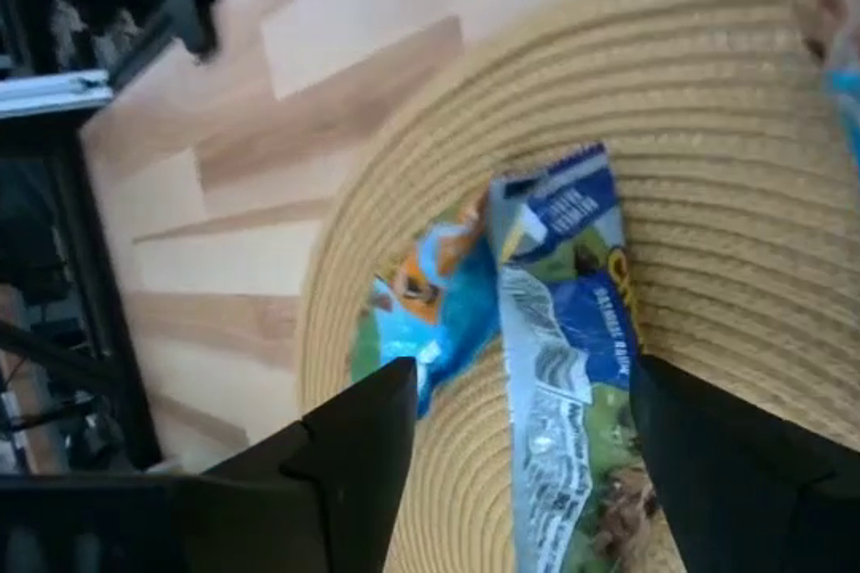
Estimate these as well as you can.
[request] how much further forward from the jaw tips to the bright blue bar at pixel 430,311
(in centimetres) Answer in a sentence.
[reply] Along the gripper's pointing direction, the bright blue bar at pixel 430,311 lies ahead of the fingertips by 4.6 centimetres.
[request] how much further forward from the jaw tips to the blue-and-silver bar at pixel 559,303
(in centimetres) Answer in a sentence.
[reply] Along the gripper's pointing direction, the blue-and-silver bar at pixel 559,303 lies ahead of the fingertips by 2.0 centimetres.
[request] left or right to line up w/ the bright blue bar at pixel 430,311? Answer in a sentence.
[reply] To reach the bright blue bar at pixel 430,311, the hand has to go left.
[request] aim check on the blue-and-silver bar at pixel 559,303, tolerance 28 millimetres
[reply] yes
